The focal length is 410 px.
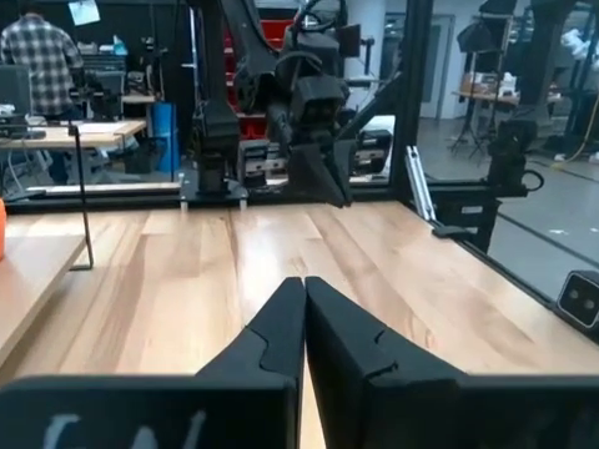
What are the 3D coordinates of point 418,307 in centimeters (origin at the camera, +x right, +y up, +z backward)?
(13.3, -9.4, -46.5)

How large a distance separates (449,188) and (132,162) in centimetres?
230.5

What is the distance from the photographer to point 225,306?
44.8 centimetres

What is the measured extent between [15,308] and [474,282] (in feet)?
1.681

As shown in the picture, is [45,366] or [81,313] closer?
[45,366]

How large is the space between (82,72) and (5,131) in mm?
1289

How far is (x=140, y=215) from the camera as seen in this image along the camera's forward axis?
0.710 m

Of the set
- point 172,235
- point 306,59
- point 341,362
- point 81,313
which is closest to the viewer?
point 341,362

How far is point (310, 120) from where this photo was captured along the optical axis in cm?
45.3

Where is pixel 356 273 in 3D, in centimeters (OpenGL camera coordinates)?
(7.3, -6.4, -53.2)

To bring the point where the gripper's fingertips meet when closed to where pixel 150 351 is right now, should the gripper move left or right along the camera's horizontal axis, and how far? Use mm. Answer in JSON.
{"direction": "left", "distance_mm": 144}

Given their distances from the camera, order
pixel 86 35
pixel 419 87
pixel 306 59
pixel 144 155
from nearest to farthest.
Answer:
1. pixel 306 59
2. pixel 419 87
3. pixel 144 155
4. pixel 86 35

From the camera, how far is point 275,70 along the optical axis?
48.7cm

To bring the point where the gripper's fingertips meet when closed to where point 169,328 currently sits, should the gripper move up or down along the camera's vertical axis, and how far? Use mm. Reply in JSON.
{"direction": "down", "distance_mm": 87}

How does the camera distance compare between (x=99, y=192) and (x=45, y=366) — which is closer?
(x=45, y=366)

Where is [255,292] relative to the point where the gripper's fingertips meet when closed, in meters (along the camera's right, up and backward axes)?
(-0.055, -0.061, -0.370)

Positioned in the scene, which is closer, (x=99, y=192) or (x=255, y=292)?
(x=255, y=292)

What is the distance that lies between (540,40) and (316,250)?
0.600 m

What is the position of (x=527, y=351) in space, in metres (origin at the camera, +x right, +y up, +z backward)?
(0.218, -0.122, -0.402)

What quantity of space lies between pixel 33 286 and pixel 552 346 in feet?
1.706

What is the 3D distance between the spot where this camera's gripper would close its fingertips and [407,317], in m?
0.363

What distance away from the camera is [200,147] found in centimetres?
70.0

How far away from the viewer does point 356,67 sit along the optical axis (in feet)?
12.999

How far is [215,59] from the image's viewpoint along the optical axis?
656 mm

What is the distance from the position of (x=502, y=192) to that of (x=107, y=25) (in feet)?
12.643

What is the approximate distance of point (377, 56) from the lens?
13.066 ft

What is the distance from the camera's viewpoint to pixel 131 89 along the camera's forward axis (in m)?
3.412
